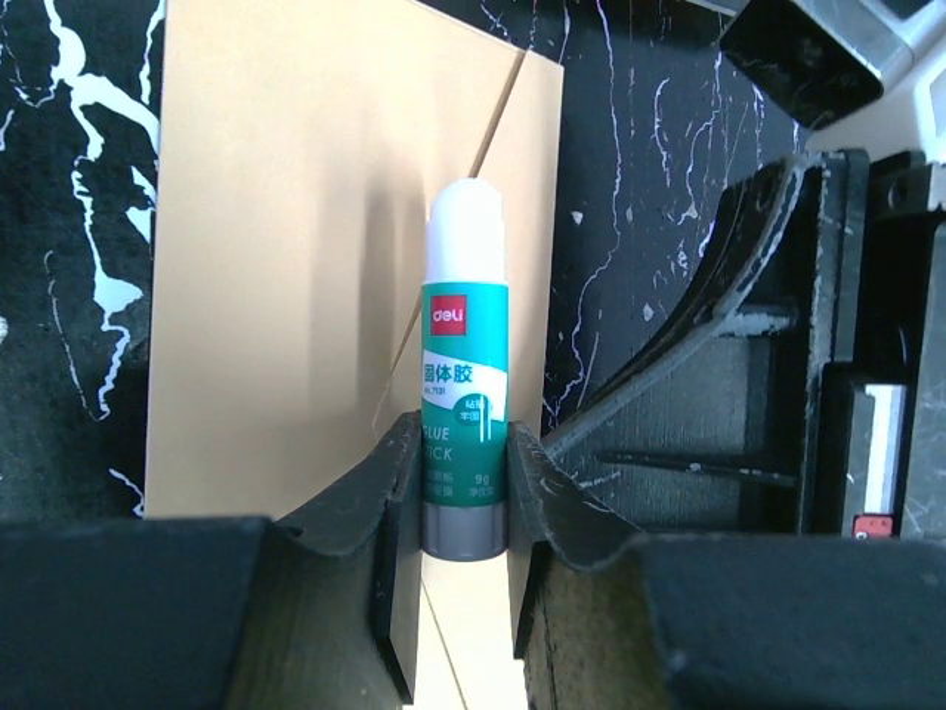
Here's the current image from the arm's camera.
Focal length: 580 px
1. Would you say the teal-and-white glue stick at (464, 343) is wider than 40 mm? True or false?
False
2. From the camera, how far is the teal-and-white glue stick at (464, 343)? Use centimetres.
12.1
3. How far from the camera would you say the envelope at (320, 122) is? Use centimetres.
13.5
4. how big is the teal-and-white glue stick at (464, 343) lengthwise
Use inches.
3.2
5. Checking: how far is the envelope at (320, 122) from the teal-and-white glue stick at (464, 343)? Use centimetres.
6.5
